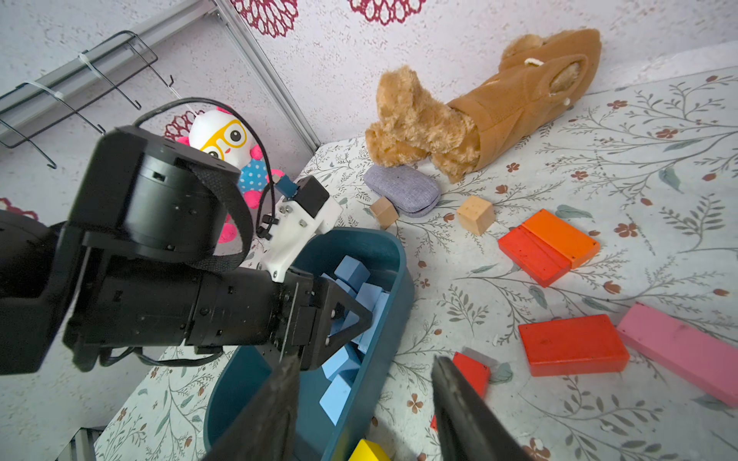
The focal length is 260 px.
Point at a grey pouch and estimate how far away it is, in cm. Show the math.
Location: (403, 184)
Edge pixels: (392, 203), (412, 167)
Size in pixels = √((412 - 392)² + (203 - 167)²) = 41 px
True size ≈ 6.2 cm
Distance = focal length · true size / size in pixels = 260 · 6.2 / 41 = 39.3 cm
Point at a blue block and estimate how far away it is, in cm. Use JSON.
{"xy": [334, 399], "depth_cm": 24.2}
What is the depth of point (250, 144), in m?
0.562
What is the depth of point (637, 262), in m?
0.223
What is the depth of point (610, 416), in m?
0.177
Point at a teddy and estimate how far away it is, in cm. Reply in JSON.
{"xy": [465, 131], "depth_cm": 31.6}
